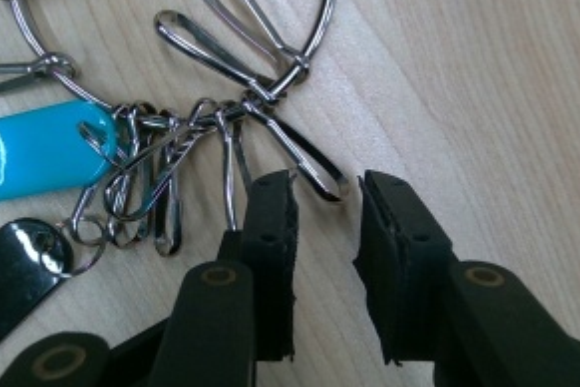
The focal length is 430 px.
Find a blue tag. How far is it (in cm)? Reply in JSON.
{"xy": [24, 154], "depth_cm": 11.0}
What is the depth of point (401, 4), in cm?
11.7
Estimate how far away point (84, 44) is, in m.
0.115
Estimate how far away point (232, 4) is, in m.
0.116
